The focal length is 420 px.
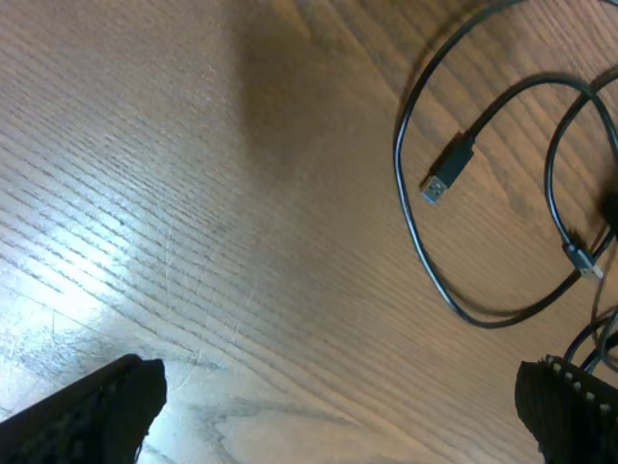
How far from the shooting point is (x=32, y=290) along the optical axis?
22.4cm

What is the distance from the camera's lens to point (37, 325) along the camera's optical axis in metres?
0.229

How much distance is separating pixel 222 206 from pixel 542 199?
20.8cm

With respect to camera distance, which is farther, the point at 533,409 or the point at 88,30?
the point at 88,30

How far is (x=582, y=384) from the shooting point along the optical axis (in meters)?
0.077

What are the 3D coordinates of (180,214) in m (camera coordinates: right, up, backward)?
(-0.067, 0.009, -0.228)

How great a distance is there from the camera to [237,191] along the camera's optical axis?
230 millimetres

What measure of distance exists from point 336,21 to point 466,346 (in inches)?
8.93

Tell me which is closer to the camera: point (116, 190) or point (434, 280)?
point (116, 190)

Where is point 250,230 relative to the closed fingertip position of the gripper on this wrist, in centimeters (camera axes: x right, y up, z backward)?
(-3.9, 3.5, -14.2)

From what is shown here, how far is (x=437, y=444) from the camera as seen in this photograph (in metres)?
0.309

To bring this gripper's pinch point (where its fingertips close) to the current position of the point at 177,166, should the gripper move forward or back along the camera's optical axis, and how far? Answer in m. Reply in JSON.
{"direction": "forward", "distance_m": 0.126}

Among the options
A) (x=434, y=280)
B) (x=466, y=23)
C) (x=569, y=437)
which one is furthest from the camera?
(x=434, y=280)

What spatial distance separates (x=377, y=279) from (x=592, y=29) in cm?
20.6

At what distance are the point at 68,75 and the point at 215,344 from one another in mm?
158

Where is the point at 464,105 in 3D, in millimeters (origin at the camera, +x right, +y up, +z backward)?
(92, 76, -242)

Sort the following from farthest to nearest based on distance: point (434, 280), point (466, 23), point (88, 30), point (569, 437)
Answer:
point (434, 280) → point (466, 23) → point (88, 30) → point (569, 437)

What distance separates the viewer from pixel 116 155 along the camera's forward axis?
21.4 cm

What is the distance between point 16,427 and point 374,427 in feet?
0.872

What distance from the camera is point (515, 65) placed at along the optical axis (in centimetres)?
24.1

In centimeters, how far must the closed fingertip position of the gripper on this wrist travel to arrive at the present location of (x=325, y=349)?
17.7

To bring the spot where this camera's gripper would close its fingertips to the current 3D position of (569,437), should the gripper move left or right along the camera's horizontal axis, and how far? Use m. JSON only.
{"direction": "right", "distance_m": 0.046}

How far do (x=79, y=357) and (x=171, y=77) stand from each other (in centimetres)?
15.8

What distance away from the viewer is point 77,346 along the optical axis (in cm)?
23.6

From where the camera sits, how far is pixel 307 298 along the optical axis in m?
0.255

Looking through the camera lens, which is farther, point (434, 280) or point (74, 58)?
point (434, 280)

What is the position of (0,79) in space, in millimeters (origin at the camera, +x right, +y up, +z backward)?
(-137, 68, -197)
